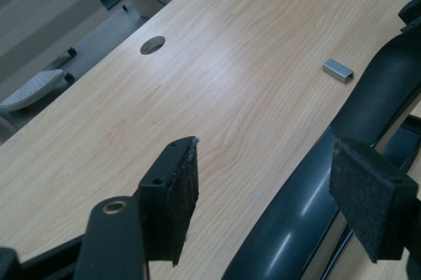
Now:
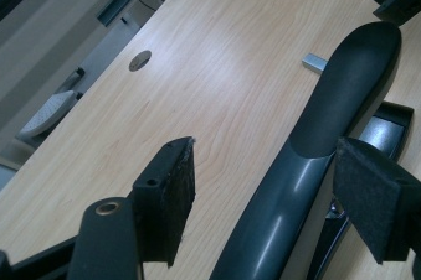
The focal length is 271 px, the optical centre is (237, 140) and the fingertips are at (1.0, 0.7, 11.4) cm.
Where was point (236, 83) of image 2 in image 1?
[254, 78]
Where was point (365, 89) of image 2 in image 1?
[404, 94]
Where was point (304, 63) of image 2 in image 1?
[325, 68]
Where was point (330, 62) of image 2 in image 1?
[372, 63]
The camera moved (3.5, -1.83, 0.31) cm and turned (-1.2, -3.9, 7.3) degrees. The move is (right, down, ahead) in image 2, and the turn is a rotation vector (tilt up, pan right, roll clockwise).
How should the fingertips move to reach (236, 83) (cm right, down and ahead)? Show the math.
In image 1: (254, 78)
Lens distortion: small
Without the rotation = (254, 78) rotated by (1.2, 3.9, -7.3) degrees = (264, 69)
Disparity in x = 264 − 236 = 28 px
Pixels from centre = 264 − 237 = 27 px
Depth = (focal length × move right − pixels from centre × move ahead) ÷ disparity = (271 × 3.5 − 27 × 0.31) ÷ 28 = (948.5 − 8.37) ÷ 28 = 940.13 ÷ 28 = 33.6 cm
Right of the camera = (x − centre x) × depth ÷ focal length = (236 − 237) × 33.6 ÷ 271 = -0.1 cm
Down from the camera = (y − centre y) × depth ÷ focal length = (83 − 140) × 33.6 ÷ 271 = -7.1 cm
Offset = (right, down, depth) − fingertips = (-0.1, -7.1, 33.6) − (1.0, 0.7, 11.4) = (-1.1, -7.8, 22.2) cm
Would closing now pinch that exact spot? no
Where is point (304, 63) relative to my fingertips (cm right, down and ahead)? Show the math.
In image 1: (325, 68)
Lens distortion: small
Without the rotation = (325, 68) rotated by (1.2, 3.9, -7.3) degrees = (336, 48)
Disparity in x = 336 − 304 = 32 px
Pixels from centre = 336 − 237 = 99 px
Depth = (focal length × move right − pixels from centre × move ahead) ÷ disparity = (271 × 3.5 − 99 × 0.31) ÷ 32 = (948.5 − 30.69) ÷ 32 = 917.81 ÷ 32 = 28.7 cm
Right of the camera = (x − centre x) × depth ÷ focal length = (304 − 237) × 28.7 ÷ 271 = 7.1 cm
Down from the camera = (y − centre y) × depth ÷ focal length = (63 − 140) × 28.7 ÷ 271 = -8.2 cm
Offset = (right, down, depth) − fingertips = (7.1, -8.2, 28.7) − (1.0, 0.7, 11.4) = (6.1, -8.9, 17.3) cm
Would closing now pinch that exact spot? no
